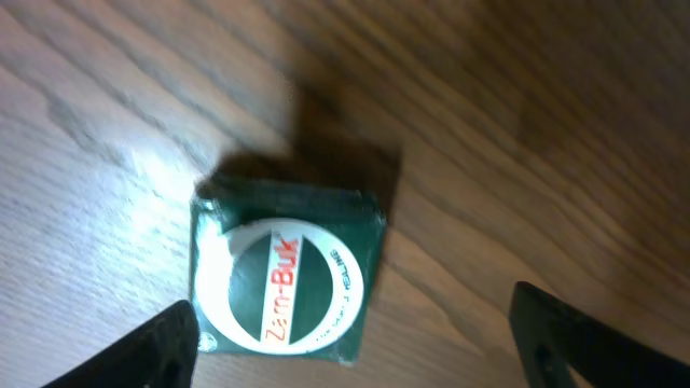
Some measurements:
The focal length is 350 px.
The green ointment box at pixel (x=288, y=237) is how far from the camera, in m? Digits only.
0.106
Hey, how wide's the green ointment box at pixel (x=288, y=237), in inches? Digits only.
2.3
